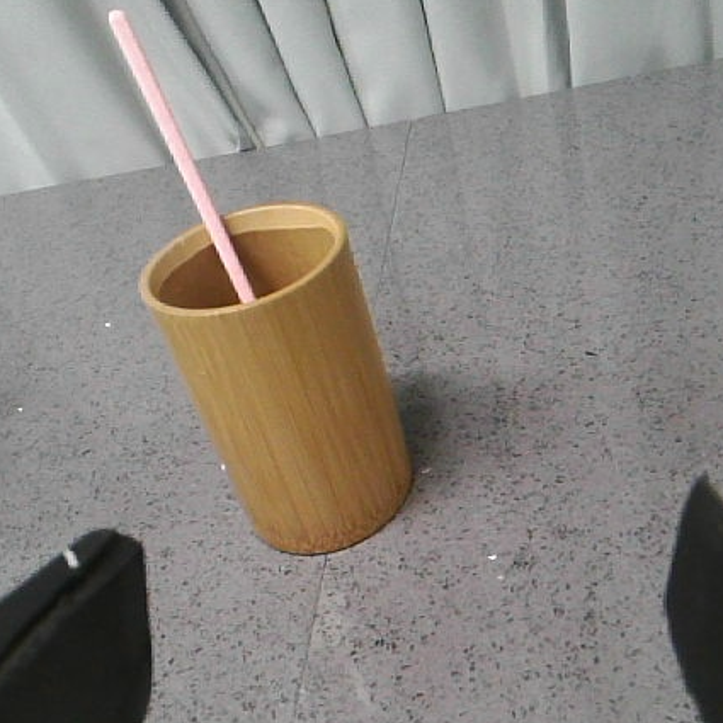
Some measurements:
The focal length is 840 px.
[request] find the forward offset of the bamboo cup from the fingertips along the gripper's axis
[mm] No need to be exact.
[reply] Roughly 188 millimeters ahead of the tips.
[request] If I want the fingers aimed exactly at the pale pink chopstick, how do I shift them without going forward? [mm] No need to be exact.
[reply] It needs 103 millimeters left and 75 millimeters up.
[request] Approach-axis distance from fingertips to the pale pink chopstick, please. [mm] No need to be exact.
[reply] Roughly 239 millimeters ahead of the tips.
